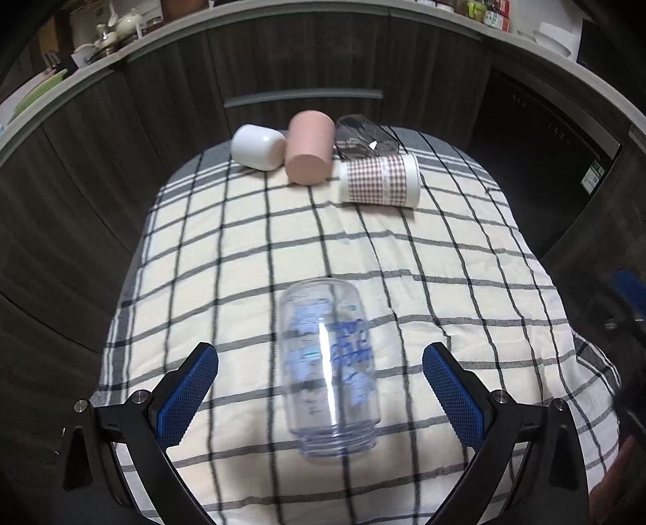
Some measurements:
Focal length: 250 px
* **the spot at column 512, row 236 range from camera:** 28 cm
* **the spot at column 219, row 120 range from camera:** 77 cm
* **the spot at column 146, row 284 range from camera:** 25 cm
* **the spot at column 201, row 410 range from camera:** 18 cm
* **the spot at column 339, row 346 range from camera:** 15 cm
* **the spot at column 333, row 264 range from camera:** 27 cm
